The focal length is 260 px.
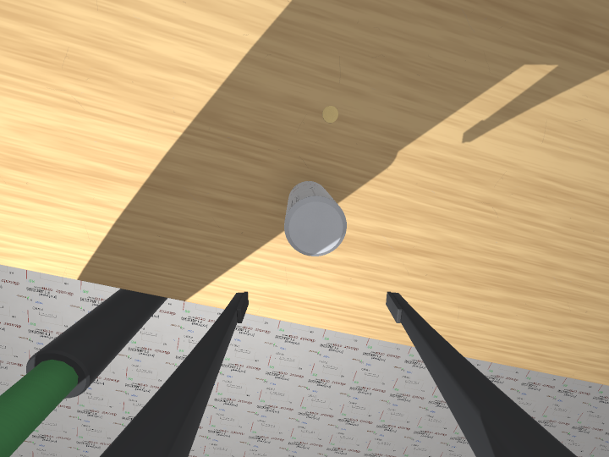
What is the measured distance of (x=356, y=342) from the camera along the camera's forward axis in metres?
1.254

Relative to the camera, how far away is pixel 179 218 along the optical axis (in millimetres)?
343

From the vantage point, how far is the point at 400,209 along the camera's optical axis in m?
0.350

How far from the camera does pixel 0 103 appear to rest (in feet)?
0.982

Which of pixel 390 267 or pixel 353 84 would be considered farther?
pixel 390 267

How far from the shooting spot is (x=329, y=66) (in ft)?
0.984

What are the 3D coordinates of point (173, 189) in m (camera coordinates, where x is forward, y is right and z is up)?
(0.333, -0.169, 0.050)

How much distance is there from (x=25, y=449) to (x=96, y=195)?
2.018 m

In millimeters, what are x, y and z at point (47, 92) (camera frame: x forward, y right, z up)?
(298, -297, 157)

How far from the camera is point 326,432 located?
1.410m

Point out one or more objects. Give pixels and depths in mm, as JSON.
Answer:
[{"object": "can", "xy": [314, 220], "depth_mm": 212}, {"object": "coin", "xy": [330, 114], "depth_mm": 312}]

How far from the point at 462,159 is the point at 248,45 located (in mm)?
296

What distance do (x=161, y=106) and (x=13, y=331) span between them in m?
1.576

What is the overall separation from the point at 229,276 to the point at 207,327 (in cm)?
98.8

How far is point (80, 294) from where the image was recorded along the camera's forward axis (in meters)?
1.136

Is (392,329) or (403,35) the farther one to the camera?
(392,329)

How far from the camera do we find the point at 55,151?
31.5cm

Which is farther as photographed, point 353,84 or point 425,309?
point 425,309
